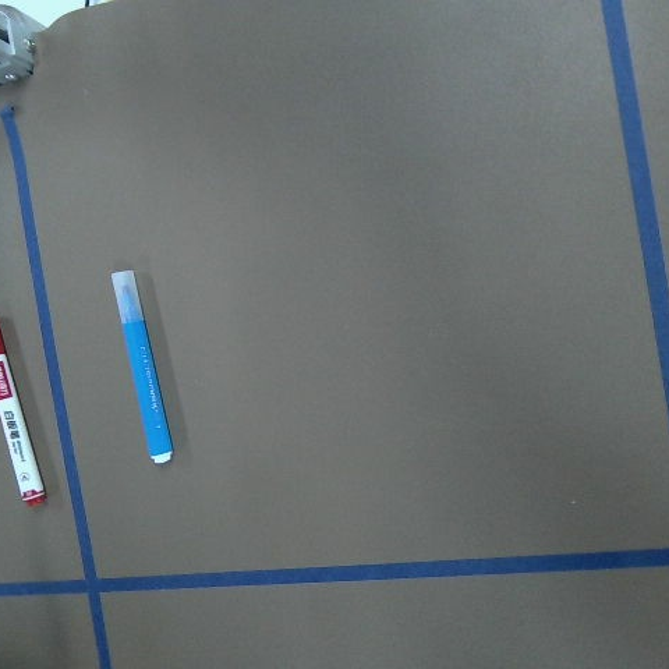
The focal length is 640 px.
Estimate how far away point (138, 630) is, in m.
0.459
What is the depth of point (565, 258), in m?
0.366
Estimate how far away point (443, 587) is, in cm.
39.4
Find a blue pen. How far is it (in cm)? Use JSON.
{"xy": [145, 368], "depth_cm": 44.0}
